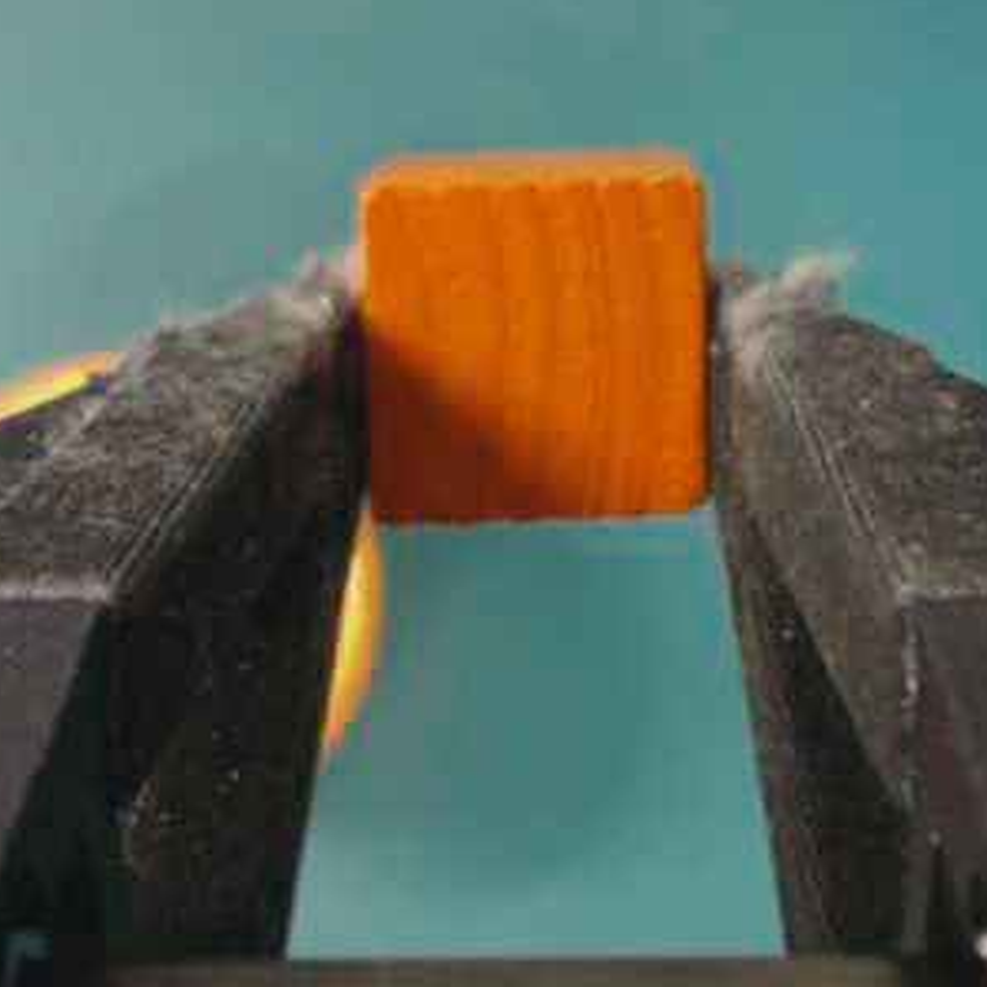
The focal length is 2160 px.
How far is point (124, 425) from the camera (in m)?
0.113
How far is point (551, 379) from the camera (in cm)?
14.1
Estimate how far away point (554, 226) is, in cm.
14.1
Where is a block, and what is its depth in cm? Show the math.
Position in the image: (534, 332)
Edges: (530, 155), (541, 519)
Apparent span = sqrt((541 - 530)^2 + (519 - 155)^2) = 364 px
True span ≈ 2.5 cm
Distance from the camera = focal length * true span / apparent span = 2160 * 2.5 / 364 = 14.8 cm
